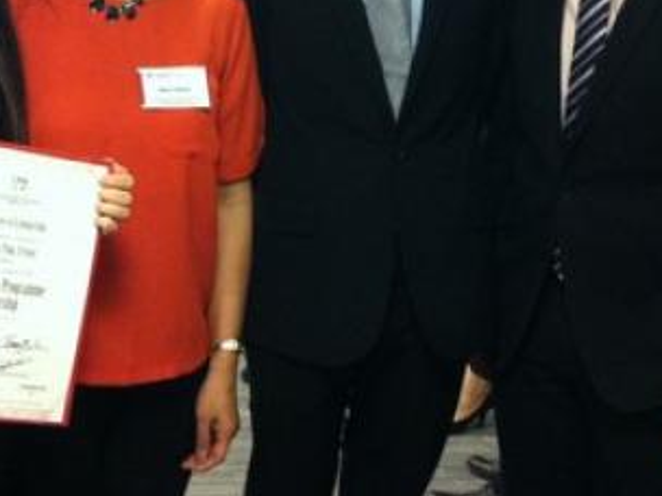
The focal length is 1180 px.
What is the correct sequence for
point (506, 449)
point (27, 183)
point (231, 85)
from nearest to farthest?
point (27, 183), point (231, 85), point (506, 449)

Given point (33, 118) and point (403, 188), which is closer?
point (33, 118)

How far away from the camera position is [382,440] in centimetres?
195

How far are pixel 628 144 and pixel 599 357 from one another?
0.33m

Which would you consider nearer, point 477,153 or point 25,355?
point 25,355

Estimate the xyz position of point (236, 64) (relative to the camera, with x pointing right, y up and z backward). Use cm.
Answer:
(-13, 26, -164)

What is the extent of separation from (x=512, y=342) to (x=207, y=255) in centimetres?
55

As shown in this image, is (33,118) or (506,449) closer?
(33,118)

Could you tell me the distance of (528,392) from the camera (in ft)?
6.46

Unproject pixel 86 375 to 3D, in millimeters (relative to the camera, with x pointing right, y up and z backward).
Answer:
(-330, -170, -1586)

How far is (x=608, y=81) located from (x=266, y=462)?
808 millimetres

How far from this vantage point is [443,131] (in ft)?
5.87

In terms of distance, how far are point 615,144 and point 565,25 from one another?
210 millimetres

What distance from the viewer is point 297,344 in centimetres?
182

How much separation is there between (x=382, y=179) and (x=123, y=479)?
0.57 metres

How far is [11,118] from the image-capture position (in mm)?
1416

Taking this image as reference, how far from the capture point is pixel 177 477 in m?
1.76

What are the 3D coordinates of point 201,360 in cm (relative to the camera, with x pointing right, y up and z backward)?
(-19, -16, -170)

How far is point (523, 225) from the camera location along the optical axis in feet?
6.21

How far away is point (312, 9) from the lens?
1732mm

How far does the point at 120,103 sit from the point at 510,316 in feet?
2.49

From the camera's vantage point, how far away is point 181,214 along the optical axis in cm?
160

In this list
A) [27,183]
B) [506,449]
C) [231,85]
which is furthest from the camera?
[506,449]
